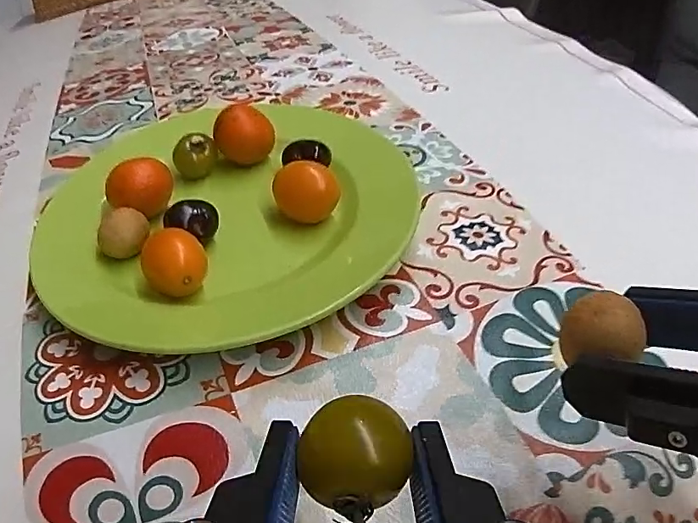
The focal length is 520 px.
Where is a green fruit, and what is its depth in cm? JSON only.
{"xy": [352, 445], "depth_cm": 10.8}
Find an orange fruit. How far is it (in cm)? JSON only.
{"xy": [305, 188], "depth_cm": 26.2}
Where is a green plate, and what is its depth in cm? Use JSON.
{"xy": [276, 276], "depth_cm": 24.9}
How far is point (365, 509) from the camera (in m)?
0.110
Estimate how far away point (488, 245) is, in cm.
27.3
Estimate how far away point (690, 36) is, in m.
1.076
